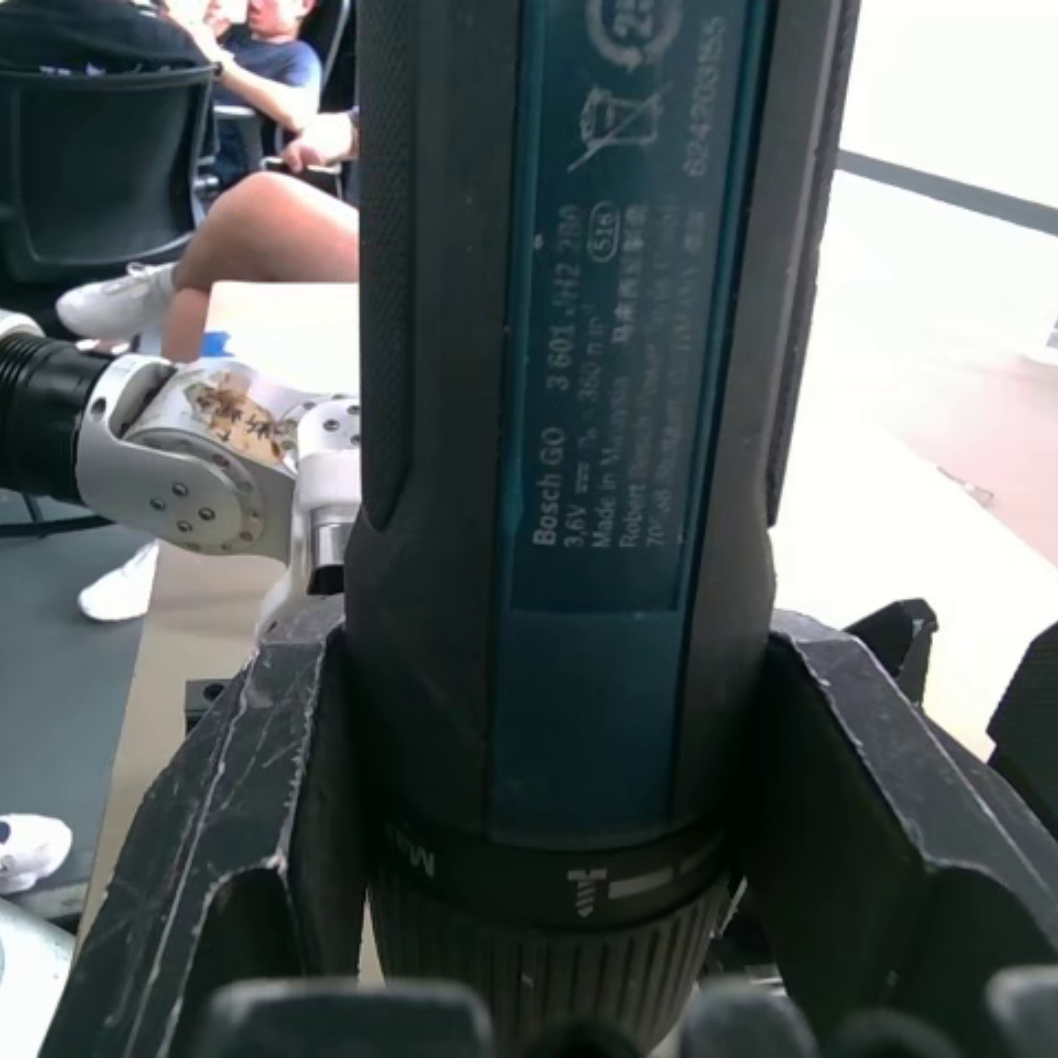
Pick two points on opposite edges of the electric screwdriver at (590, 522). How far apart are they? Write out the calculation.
Real size ≈ 3.2 cm
Opposite edges: (363, 516), (769, 527)
Apparent size = √((769 − 363)² + (527 − 516)²) = 406 px
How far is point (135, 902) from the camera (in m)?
0.056
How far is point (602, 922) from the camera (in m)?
0.075
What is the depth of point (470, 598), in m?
0.065
